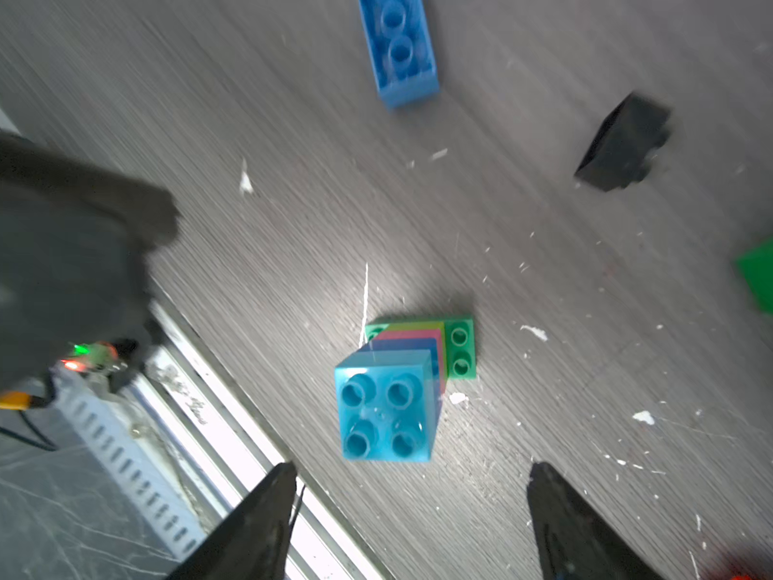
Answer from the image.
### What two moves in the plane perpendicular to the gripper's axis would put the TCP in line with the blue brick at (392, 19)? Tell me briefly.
You'd move 1.5cm left and 13.0cm up.

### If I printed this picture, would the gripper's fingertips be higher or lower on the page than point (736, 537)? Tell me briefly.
In the picture, the gripper's fingertips appear higher than point (736, 537).

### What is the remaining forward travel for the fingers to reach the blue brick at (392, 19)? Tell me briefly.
The blue brick at (392, 19): 14.3cm.

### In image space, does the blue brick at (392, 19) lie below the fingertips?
No.

